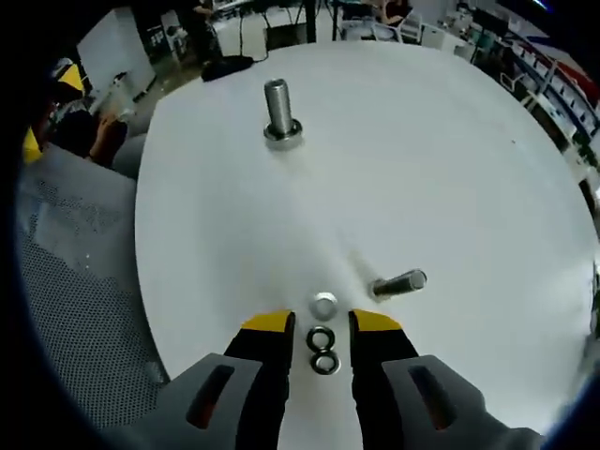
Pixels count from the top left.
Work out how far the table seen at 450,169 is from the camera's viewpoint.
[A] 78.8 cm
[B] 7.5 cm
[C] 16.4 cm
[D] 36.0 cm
[C]
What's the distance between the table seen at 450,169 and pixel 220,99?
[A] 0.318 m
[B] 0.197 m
[A]
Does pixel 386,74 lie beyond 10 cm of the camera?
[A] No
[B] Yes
[B]
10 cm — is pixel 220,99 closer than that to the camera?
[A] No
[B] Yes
[A]
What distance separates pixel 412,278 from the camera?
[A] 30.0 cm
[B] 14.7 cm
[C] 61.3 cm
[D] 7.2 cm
[D]
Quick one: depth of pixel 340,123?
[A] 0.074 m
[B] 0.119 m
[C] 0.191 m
[C]
